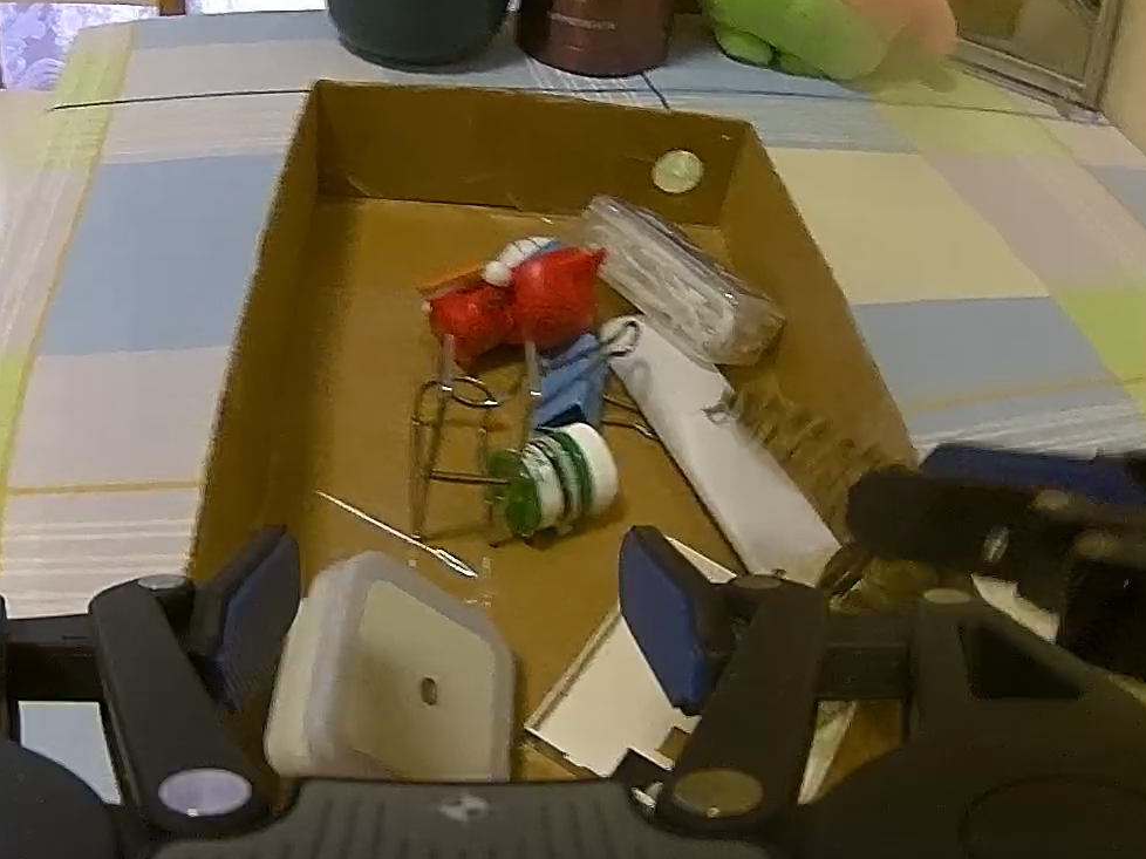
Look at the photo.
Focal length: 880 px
> The green-and-white spool at (x=556, y=482) is where the checked worktop at (x=1013, y=240) has to end up. Which way does it move, left or right?
left
> Which direction, right or left, gets the blue binder clip at (x=568, y=393) over to the small white lidded container at (x=394, y=668)?
left
> Which way does the blue binder clip at (x=568, y=393) have to go in the picture to reach the small white lidded container at (x=394, y=668)? Up or down?
down
> With the small white lidded container at (x=394, y=668) as the destination, does the blue binder clip at (x=568, y=393) travel closer to the camera or farther from the camera?
closer
> Along the camera's depth axis, is the checked worktop at (x=1013, y=240) closer or farther than the small white lidded container at (x=394, y=668)?
farther
> Would the green-and-white spool at (x=556, y=482) be too wide to fit between fingers spread 2 centimetres apart?
Yes.
